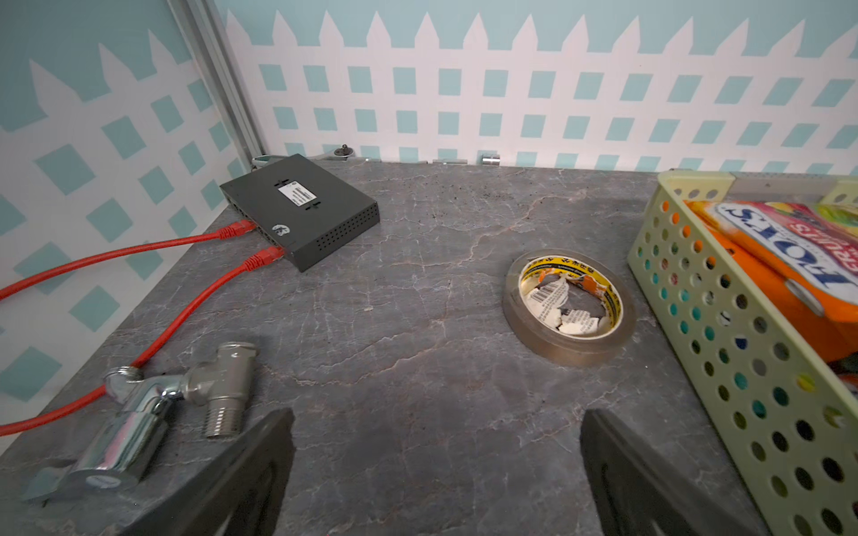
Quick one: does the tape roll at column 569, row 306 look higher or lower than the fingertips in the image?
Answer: Higher.
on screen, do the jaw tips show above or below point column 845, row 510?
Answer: Above.
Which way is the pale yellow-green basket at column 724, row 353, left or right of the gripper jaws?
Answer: Right.
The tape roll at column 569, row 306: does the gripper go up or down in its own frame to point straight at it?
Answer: Down.
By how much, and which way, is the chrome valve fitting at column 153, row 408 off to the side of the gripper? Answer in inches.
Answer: Left by 6.7 in.
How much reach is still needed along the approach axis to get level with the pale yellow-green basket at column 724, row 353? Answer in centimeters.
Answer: 7.9 cm.
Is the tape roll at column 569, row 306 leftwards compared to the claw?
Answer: No.
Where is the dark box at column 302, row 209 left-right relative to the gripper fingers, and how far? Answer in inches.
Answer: Left by 5.3 in.
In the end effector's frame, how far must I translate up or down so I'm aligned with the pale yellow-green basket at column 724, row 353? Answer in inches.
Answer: Down by 1.8 in.
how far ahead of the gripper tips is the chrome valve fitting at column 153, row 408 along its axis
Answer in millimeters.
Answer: 61 mm.
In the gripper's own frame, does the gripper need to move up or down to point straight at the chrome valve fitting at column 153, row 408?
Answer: Down.
